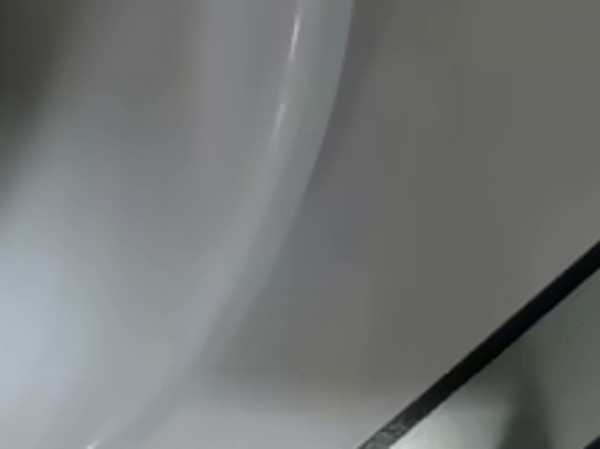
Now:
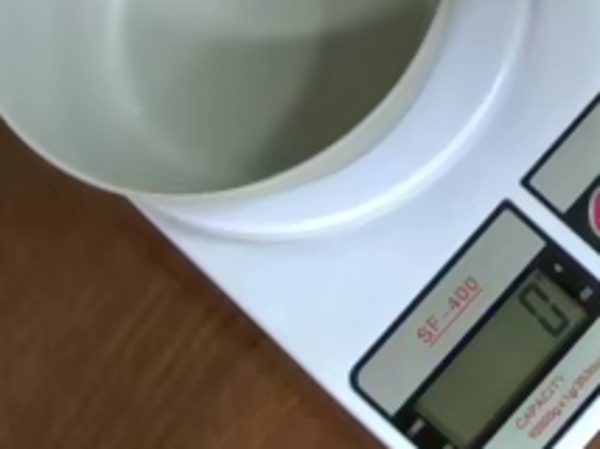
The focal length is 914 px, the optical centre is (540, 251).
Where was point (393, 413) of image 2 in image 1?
out of view
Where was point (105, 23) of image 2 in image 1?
out of view
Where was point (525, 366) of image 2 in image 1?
out of view
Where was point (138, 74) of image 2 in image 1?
out of view
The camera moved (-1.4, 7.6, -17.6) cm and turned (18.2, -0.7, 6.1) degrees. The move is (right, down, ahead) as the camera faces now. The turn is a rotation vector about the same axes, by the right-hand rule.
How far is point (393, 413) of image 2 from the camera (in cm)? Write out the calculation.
Match in image 1: out of view, so can't triangulate
Depth by eye ≈ 25.3 cm
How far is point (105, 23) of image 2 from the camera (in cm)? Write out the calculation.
Match in image 1: out of view, so can't triangulate
Depth by eye ≈ 24.9 cm
